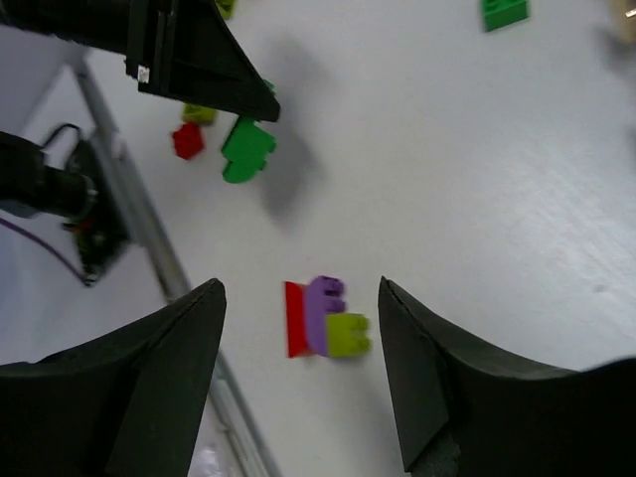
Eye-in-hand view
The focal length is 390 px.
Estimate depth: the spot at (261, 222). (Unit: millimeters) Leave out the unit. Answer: 396
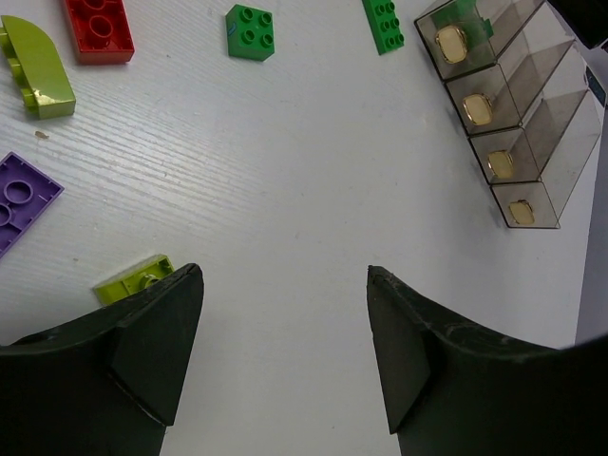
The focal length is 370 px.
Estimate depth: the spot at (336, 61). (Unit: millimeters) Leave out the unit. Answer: 354
